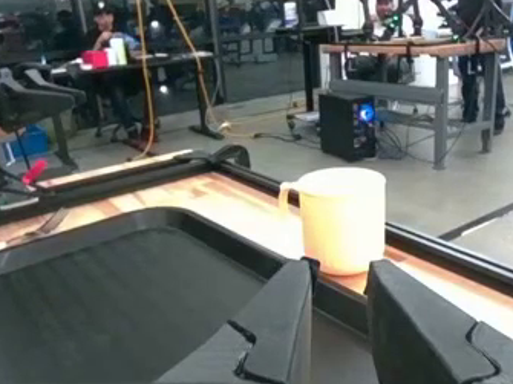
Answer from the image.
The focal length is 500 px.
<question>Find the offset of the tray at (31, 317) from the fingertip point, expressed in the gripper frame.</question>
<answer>26.0 centimetres to the left / 20.4 centimetres down / 29.2 centimetres forward</answer>
